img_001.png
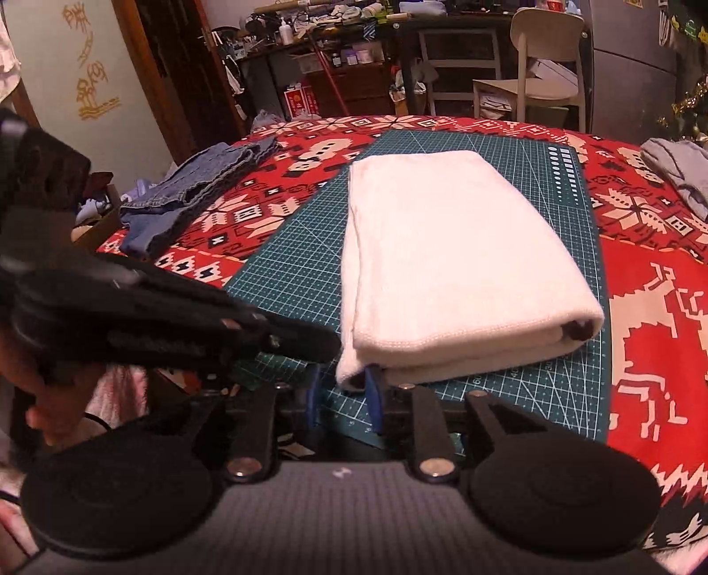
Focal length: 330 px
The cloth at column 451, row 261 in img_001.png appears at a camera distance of six inches.
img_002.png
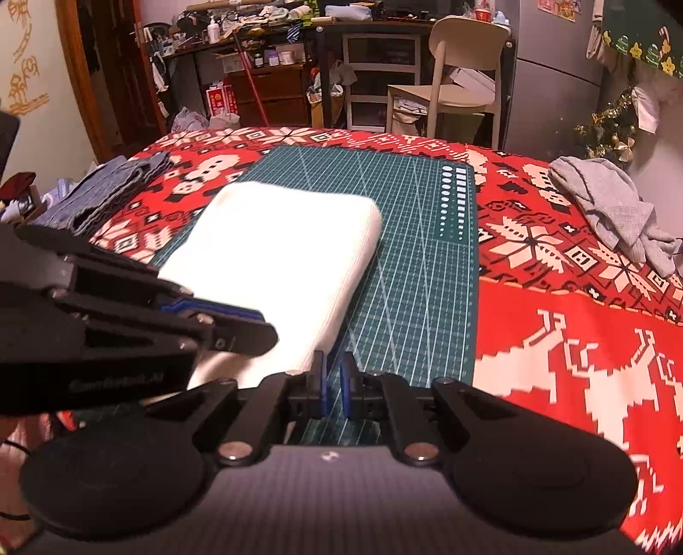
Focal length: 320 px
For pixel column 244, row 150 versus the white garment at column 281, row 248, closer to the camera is the white garment at column 281, row 248.
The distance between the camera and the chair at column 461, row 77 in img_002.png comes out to forty-eight inches.
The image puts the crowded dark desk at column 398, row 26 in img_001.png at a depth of forty-six inches.
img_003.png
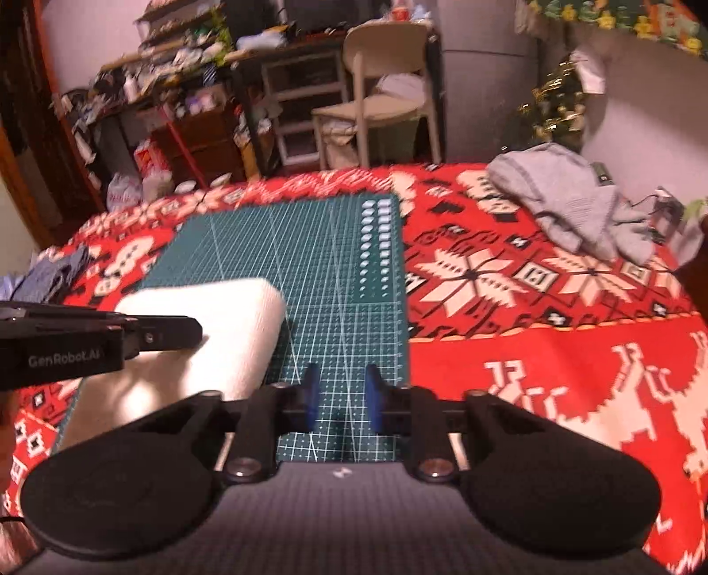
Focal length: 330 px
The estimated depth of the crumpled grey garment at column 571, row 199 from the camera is eleven inches.
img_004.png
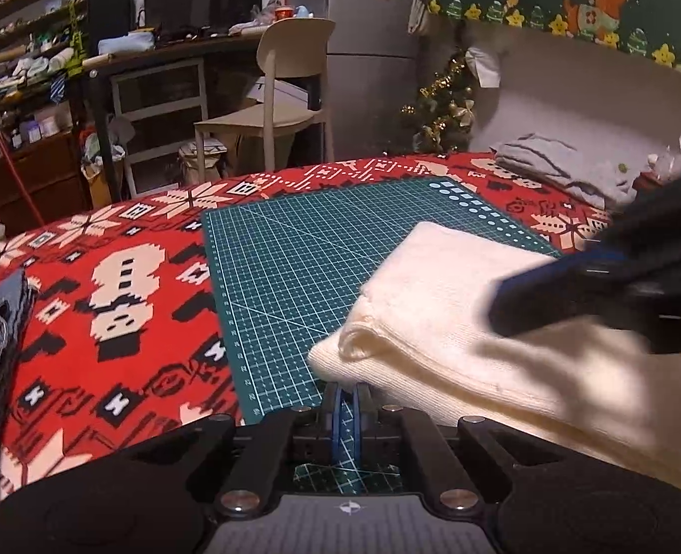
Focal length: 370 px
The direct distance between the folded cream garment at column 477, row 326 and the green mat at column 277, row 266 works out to seven inches.
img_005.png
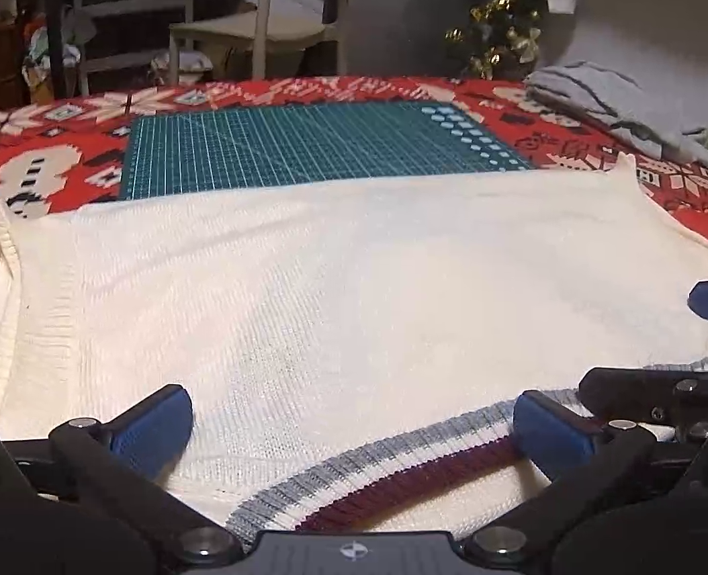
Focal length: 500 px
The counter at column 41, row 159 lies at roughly twelve inches from the camera.
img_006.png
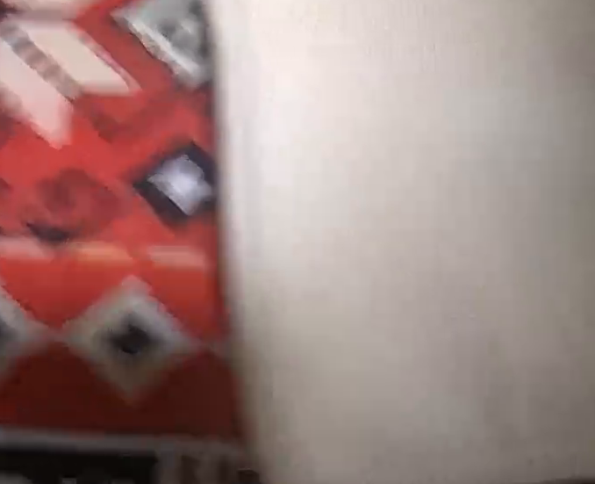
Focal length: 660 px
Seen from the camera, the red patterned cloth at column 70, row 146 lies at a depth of seven inches.
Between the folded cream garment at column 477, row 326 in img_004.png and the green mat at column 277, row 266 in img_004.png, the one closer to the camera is the folded cream garment.
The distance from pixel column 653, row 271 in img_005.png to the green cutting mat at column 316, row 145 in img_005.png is ten inches.
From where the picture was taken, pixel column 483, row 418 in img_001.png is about three inches away.
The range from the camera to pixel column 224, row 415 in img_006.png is eight inches.
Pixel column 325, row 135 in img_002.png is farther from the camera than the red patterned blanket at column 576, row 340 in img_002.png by twelve inches.
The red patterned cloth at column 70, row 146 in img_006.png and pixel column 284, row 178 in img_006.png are three inches apart.
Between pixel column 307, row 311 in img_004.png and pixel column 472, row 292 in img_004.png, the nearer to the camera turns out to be pixel column 472, row 292 in img_004.png.
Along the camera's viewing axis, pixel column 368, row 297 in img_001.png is six inches out.
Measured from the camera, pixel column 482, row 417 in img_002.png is three inches away.
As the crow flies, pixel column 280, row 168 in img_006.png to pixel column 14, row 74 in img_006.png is three inches.
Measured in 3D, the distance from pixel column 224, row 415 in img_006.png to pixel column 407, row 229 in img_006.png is three inches.
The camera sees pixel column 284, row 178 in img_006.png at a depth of eight inches.
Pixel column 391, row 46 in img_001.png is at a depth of fifty-seven inches.
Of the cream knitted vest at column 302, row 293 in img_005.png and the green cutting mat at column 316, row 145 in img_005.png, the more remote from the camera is the green cutting mat.
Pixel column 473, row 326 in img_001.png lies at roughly six inches from the camera.
